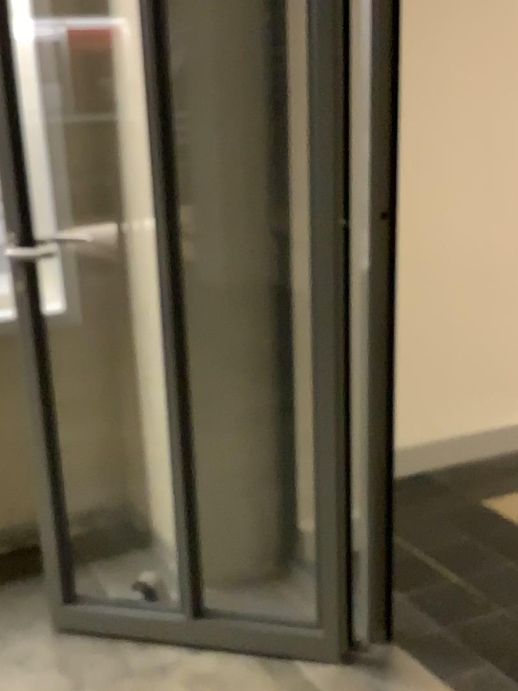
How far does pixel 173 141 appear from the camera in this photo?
2.65m

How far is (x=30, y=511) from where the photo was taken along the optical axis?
3181mm

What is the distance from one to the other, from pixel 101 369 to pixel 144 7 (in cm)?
114

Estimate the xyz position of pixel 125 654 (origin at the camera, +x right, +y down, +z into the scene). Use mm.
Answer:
(-347, 806, 2632)

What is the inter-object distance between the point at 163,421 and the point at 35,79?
865mm

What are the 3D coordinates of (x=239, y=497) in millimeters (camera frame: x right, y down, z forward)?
(-53, 423, 2845)

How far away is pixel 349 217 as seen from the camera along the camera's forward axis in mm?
2280

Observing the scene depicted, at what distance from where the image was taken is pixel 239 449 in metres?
2.81

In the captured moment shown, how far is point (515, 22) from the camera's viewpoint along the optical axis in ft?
11.7

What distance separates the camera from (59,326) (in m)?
3.15

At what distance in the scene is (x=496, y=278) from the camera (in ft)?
12.4

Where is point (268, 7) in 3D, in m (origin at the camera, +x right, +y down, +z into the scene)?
(0.02, -0.77, 2.42)

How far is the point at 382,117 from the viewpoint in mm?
2245

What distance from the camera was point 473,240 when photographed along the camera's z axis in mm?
3697

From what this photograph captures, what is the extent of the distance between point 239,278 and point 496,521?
1.28m
